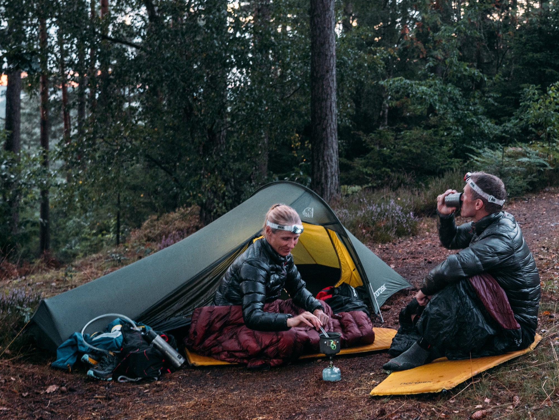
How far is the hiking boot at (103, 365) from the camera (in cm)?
422.7
